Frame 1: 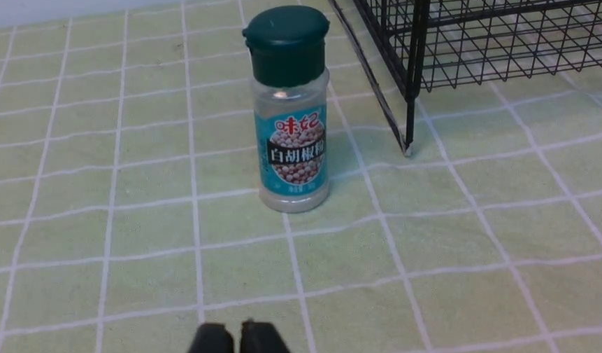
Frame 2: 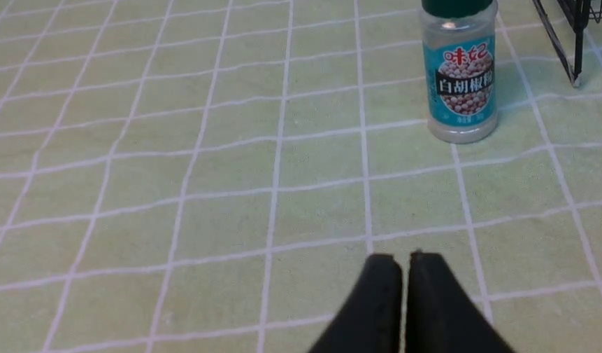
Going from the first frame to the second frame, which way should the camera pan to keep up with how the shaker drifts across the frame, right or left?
right
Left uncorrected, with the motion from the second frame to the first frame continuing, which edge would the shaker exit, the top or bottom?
bottom
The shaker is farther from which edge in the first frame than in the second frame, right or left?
right
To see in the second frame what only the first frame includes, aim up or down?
up
